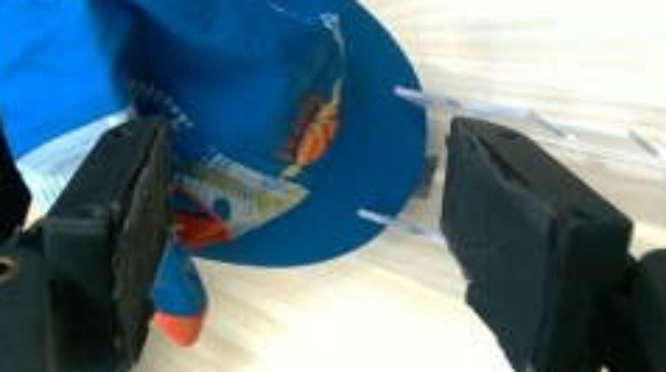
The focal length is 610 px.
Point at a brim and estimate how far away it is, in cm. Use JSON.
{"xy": [367, 180], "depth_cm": 30.1}
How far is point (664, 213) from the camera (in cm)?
27.5
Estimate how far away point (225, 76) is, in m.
0.207
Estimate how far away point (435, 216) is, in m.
0.341
